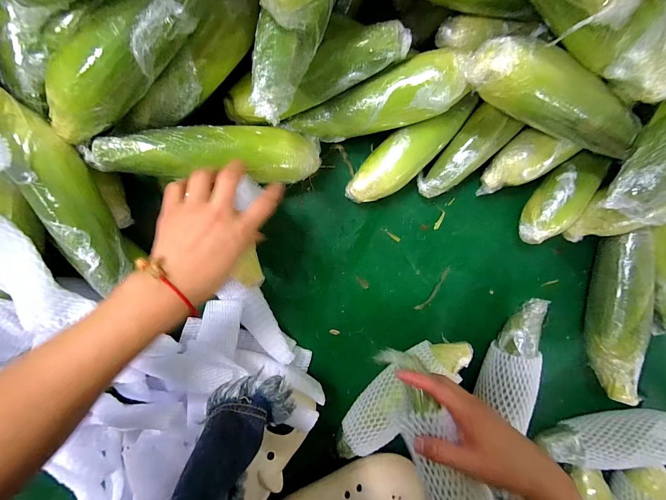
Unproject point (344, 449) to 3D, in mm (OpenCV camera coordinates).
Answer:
(16, 284, 429)

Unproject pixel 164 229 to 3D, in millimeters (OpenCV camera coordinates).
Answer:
(-151, -18, 270)

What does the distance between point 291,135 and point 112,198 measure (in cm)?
23.3

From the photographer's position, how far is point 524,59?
0.276 metres

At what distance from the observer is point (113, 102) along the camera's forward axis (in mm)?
276

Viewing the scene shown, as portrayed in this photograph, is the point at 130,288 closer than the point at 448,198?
Yes

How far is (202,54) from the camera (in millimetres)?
307

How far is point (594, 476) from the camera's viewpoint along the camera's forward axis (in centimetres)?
49.0

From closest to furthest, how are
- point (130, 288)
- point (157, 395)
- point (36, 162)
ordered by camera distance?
point (130, 288) → point (36, 162) → point (157, 395)

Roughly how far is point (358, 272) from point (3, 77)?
0.451m

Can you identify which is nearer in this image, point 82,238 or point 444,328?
point 82,238

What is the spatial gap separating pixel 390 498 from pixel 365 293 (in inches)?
11.02

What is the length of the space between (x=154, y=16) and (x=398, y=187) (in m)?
0.300

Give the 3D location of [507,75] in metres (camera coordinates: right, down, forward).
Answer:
(0.165, -0.166, 0.285)

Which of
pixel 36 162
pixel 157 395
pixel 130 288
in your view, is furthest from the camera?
pixel 157 395

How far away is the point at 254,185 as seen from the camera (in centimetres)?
35.0

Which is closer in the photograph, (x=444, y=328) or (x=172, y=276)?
(x=172, y=276)

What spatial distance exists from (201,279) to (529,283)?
0.475 metres

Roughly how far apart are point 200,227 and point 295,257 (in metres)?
0.181

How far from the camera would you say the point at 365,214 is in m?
0.435

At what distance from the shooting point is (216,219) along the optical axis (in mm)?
275

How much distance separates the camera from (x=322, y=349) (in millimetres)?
462

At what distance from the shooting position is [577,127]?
31.4 cm
